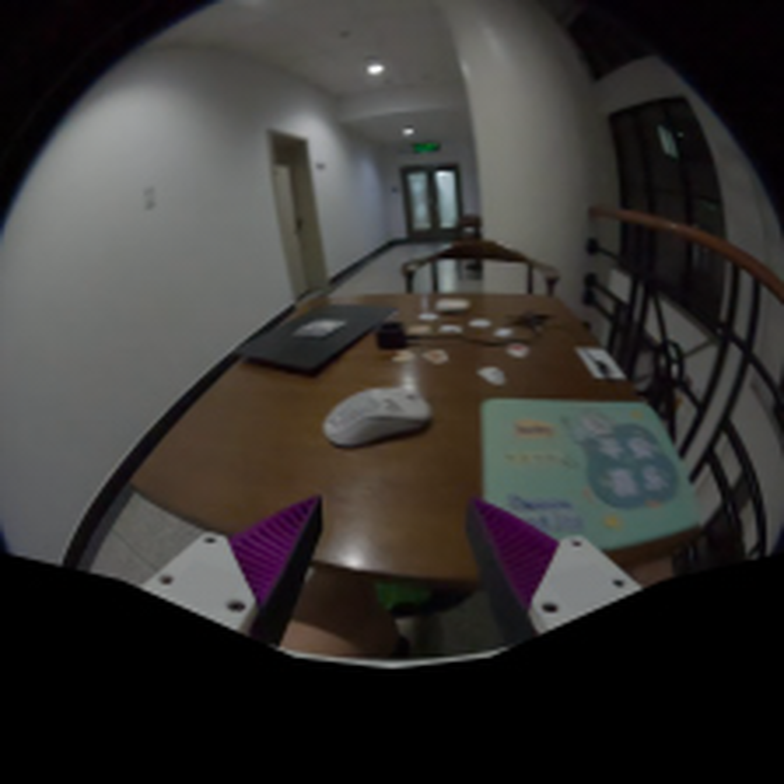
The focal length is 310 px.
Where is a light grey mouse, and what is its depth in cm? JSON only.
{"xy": [372, 418], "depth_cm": 33.7}
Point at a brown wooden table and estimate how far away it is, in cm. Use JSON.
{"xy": [281, 439], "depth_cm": 35.7}
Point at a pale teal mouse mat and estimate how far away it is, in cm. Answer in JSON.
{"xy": [586, 463], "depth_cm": 26.8}
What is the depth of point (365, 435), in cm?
33.7
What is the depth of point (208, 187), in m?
1.593
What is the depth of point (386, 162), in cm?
579.2
